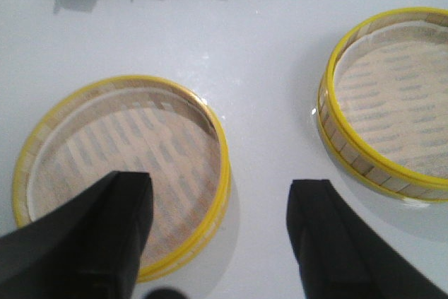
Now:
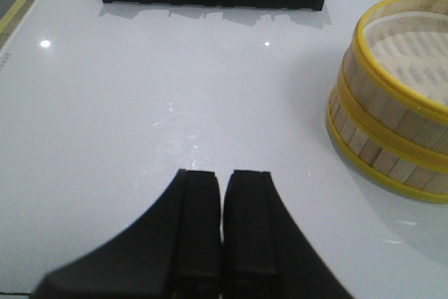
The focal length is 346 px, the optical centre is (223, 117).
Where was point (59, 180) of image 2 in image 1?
hidden
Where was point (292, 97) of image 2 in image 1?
[278, 94]
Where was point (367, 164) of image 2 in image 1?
[358, 173]
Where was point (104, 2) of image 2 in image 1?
out of view
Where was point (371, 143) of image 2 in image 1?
[362, 159]
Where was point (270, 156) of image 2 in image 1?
[260, 172]
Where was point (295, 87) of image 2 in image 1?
[280, 79]
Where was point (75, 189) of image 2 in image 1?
hidden
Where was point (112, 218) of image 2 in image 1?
hidden
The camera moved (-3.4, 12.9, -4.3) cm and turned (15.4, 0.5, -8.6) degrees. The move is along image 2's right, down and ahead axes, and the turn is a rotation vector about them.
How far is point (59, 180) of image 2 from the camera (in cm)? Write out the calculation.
Same point in image 1: hidden, so can't triangulate
Depth by eye ~ 39.0 cm
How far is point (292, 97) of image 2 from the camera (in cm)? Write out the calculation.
Same point in image 1: (278, 94)
Lens distortion: small
With the camera's turn undone = (278, 94) rotated by (-15.4, -0.5, 8.6) degrees = (272, 196)
Shift in y = 196 - 97 = 99 px
Pixels from centre = 196 - 117 = 79 px
Depth = (focal length * move down - pixels from centre * move ahead) / shift = (346 * 12.9 - 79 * (-4.3)) / 99 = (4463.4 - (-339.7)) / 99 = 4803.1 / 99 = 48.5 cm
